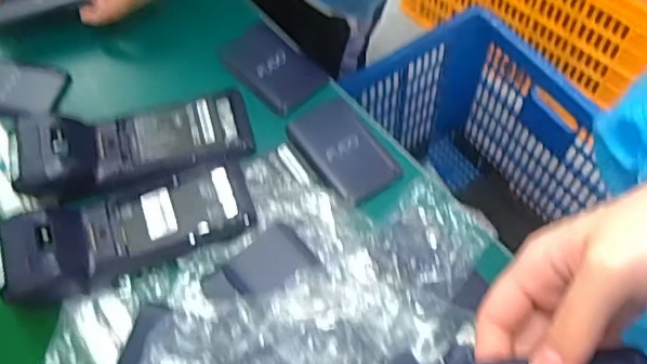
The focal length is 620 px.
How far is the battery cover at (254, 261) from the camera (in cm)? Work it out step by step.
Edge pixels: (206, 296), (303, 241)
True size: about 9.8 cm
Size in the image = sqrt((303 - 206)^2 + (296 - 241)^2) = 112 px
Distance from the camera = focal length * true size / size in the image = 620 * 9.8 / 112 = 54.2 cm
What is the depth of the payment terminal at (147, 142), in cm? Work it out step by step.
Edge pixels: (13, 161), (251, 128)
True size: about 23.6 cm
Size in the image = sqrt((251 - 13)^2 + (161 - 128)^2) = 240 px
Distance from the camera = focal length * true size / size in the image = 620 * 23.6 / 240 = 61.0 cm
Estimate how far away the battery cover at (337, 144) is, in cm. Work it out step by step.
Edge pixels: (305, 111), (374, 195)
True size: about 10.8 cm
Size in the image = sqrt((374 - 305)^2 + (195 - 111)^2) = 109 px
Distance from the camera = focal length * true size / size in the image = 620 * 10.8 / 109 = 61.4 cm
